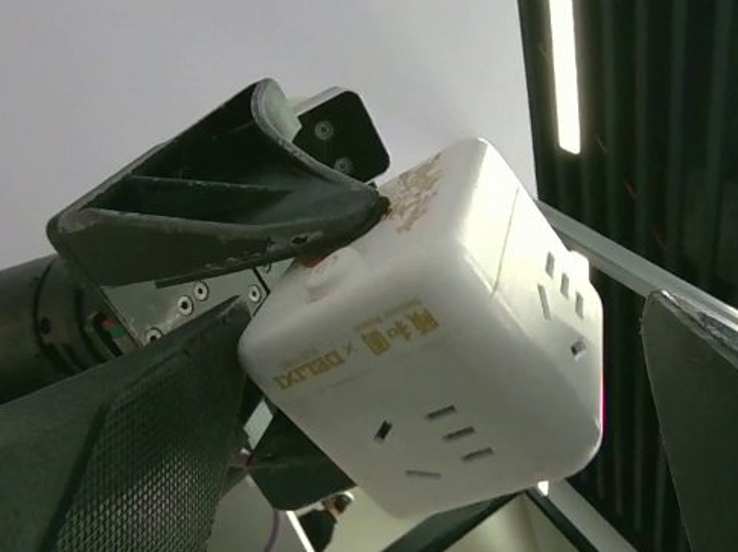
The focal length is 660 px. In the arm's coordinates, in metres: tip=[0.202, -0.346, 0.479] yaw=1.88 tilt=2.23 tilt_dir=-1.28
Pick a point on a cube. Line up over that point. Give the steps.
Cube: at (435, 326)
Spot straight below the gripper: (313, 394)
Gap right in the image: about 0.013 m
Gap up in the image: about -0.024 m (as if seen from straight overhead; perspective puts the point's pixel above the landing spot)
Image right, in the arm's axes = (cos(yaw), sin(yaw)) = (cos(1.88), sin(1.88)) = (-0.304, 0.953)
Image up, in the arm's axes = (-sin(yaw), cos(yaw)) = (-0.953, -0.304)
Move = gap right * image right + gap up * image up = 0.013 * (-0.304, 0.953) + (-0.024) * (-0.953, -0.304) = (0.019, 0.020) m
New position = tip + move = (0.202, -0.346) + (0.019, 0.020) = (0.221, -0.326) m
Distance to move = sqrt(0.019^2 + 0.020^2) = 0.028 m
Lined up before the move (within 0.02 m)? 0.028 >= 0.02, so no
